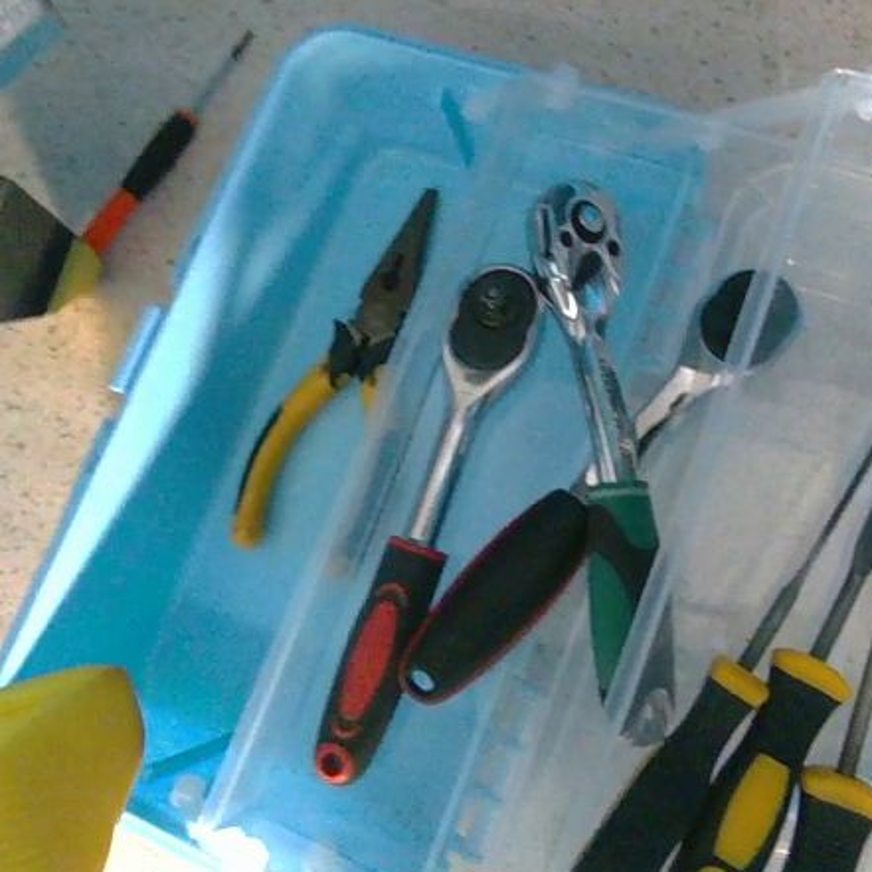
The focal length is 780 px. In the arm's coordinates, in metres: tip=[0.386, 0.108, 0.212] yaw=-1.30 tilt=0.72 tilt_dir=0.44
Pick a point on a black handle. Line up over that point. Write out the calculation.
Black handle: pixel (521, 572)
Spot straight below the gripper: (579, 657)
Error right in the picture: about -0.015 m
Error up in the picture: about 0.021 m
Picture right, in the arm's axes = (cos(yaw), sin(yaw)) = (cos(-1.30), sin(-1.30)) = (0.267, -0.964)
Picture up, in the arm's axes = (-sin(yaw), cos(yaw)) = (0.964, 0.267)
Move = error right * picture right + error up * picture up = -0.015 * (0.267, -0.964) + 0.021 * (0.964, 0.267) = (0.016, 0.020) m
Target = tip + move = (0.386, 0.108) + (0.016, 0.020) = (0.402, 0.128) m
Length of the move = sqrt(0.016^2 + 0.020^2) = 0.026 m
Already lined up (within 0.02 m)? 0.026 >= 0.02, so no
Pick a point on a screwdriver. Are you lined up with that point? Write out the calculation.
Screwdriver: pixel (732, 835)
Spot straight below the gripper: (579, 657)
Error right in the picture: about 0.032 m
Error up in the picture: about -0.034 m
Picture right, in the arm's axes = (cos(yaw), sin(yaw)) = (cos(-1.30), sin(-1.30)) = (0.267, -0.964)
Picture up, in the arm's axes = (-sin(yaw), cos(yaw)) = (0.964, 0.267)
Move = error right * picture right + error up * picture up = 0.032 * (0.267, -0.964) + (-0.034) * (0.964, 0.267) = (-0.024, -0.040) m
Target = tip + move = (0.386, 0.108) + (-0.024, -0.040) = (0.362, 0.068) m
Length of the move = sqrt((-0.024)^2 + (-0.040)^2) = 0.047 m
Lined up (within 0.02 m)? 0.047 >= 0.02, so no
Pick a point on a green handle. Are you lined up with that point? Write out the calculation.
Green handle: pixel (621, 523)
Spot straight below the gripper: (579, 657)
Error right in the picture: about 0.012 m
Error up in the picture: about 0.033 m
Picture right, in the arm's axes = (cos(yaw), sin(yaw)) = (cos(-1.30), sin(-1.30)) = (0.267, -0.964)
Picture up, in the arm's axes = (-sin(yaw), cos(yaw)) = (0.964, 0.267)
Move = error right * picture right + error up * picture up = 0.012 * (0.267, -0.964) + 0.033 * (0.964, 0.267) = (0.035, -0.003) m
Target = tip + move = (0.386, 0.108) + (0.035, -0.003) = (0.421, 0.105) m
Length of the move = sqrt(0.035^2 + (-0.003)^2) = 0.035 m
Lined up (within 0.02 m)? 0.035 >= 0.02, so no
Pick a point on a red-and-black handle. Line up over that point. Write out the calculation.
Red-and-black handle: pixel (362, 700)
Spot straight below the gripper: (579, 657)
Error right in the picture: about -0.057 m
Error up in the picture: about -0.012 m
Picture right, in the arm's axes = (cos(yaw), sin(yaw)) = (cos(-1.30), sin(-1.30)) = (0.267, -0.964)
Picture up, in the arm's axes = (-sin(yaw), cos(yaw)) = (0.964, 0.267)
Move = error right * picture right + error up * picture up = -0.057 * (0.267, -0.964) + (-0.012) * (0.964, 0.267) = (-0.027, 0.052) m
Target = tip + move = (0.386, 0.108) + (-0.027, 0.052) = (0.359, 0.160) m
Length of the move = sqrt((-0.027)^2 + 0.052^2) = 0.059 m
Already lined up (within 0.02 m)? 0.059 >= 0.02, so no
